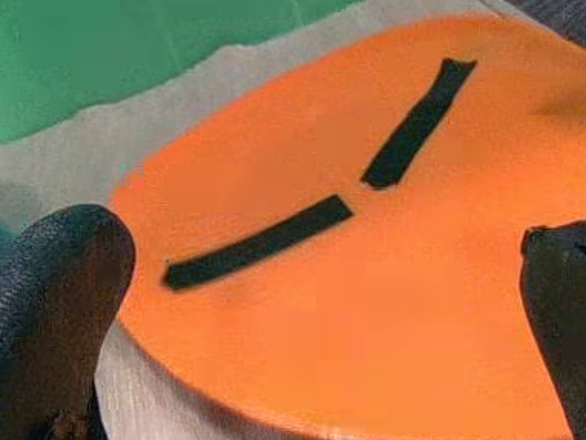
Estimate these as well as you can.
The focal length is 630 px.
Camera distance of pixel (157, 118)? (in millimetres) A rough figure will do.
355
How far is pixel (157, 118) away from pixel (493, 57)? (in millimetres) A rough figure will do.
184
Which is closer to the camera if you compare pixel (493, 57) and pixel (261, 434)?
pixel (261, 434)
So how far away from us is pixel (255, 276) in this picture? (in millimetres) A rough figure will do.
237
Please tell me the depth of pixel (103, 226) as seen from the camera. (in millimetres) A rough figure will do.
90
